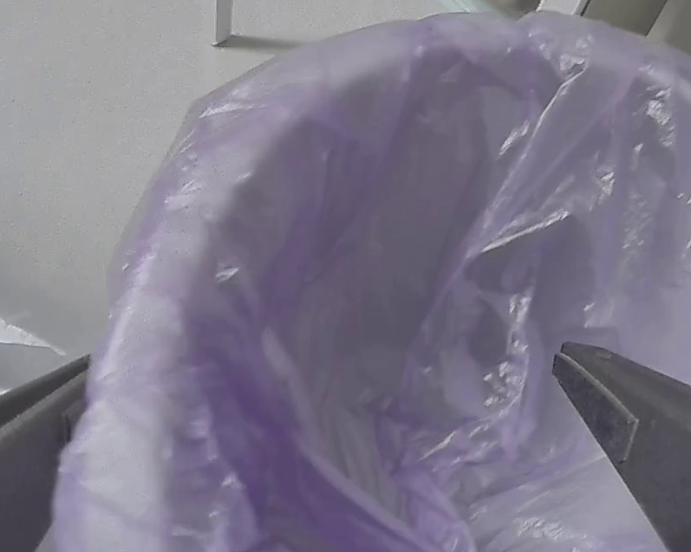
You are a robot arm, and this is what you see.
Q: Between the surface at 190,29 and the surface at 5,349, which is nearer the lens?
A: The surface at 5,349, by the look of it.
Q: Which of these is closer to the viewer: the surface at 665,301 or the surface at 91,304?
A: The surface at 665,301 sits closer.
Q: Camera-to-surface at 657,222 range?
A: It's 15.8 cm away.
